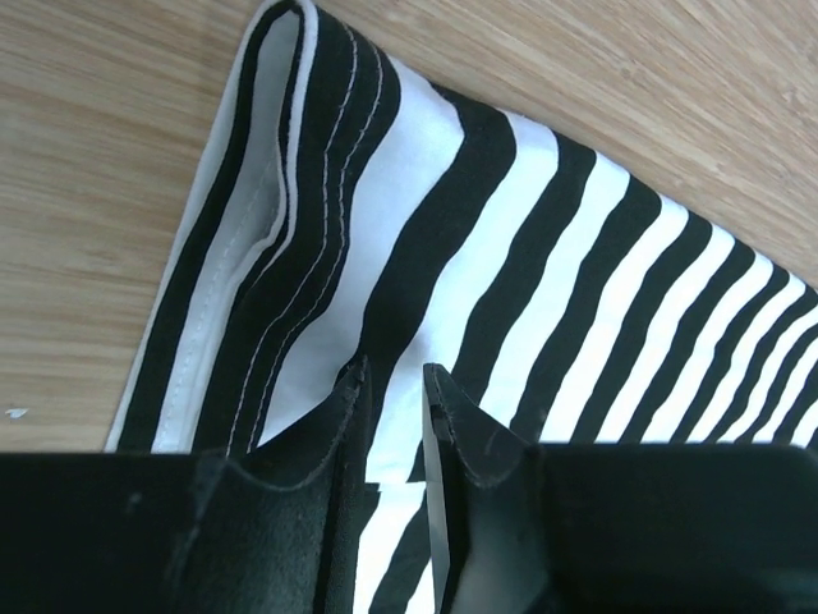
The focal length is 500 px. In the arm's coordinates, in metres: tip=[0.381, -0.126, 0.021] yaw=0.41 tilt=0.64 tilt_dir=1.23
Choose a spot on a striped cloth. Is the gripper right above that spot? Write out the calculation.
Striped cloth: at (376, 214)
Where the gripper would land: (389, 361)
Gap right in the picture ≈ -0.005 m
Gap up in the picture ≈ 0.047 m
Picture right, in the arm's axes = (cos(yaw), sin(yaw)) = (cos(0.41), sin(0.41)) = (0.917, 0.399)
Picture up, in the arm's axes = (-sin(yaw), cos(yaw)) = (-0.399, 0.917)
Move = gap right × picture right + gap up × picture up = -0.005 × (0.917, 0.399) + 0.047 × (-0.399, 0.917) = (-0.023, 0.041) m
New position = tip + move = (0.381, -0.126) + (-0.023, 0.041) = (0.358, -0.085) m
Length of the move = √((-0.023)² + 0.041²) = 0.047 m
Lined up (within 0.02 m)? 0.047 ≥ 0.02, so no
